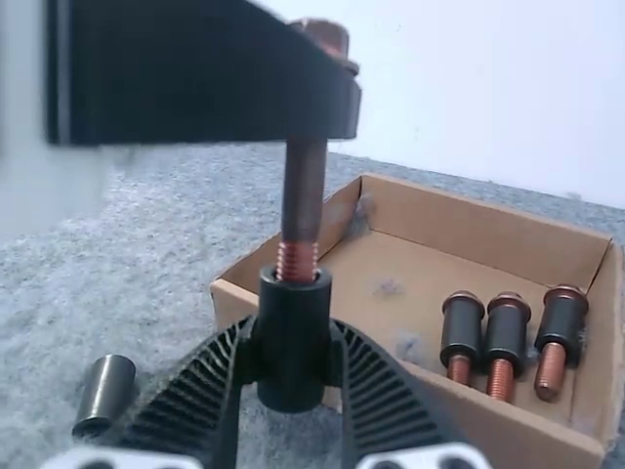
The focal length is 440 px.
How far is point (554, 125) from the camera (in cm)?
35.3
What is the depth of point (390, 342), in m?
0.218
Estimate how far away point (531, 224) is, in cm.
25.0
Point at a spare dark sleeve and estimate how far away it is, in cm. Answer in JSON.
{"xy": [103, 394], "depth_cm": 17.9}
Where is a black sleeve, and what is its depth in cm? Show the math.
Pixel: (294, 333)
Edges: (251, 338), (331, 342)
Size in the image = √((331 - 251)² + (342 - 338)²) = 80 px
True size ≈ 2.1 cm
Depth = focal length · true size / size in the image = 440 · 2.1 / 80 = 11.6 cm
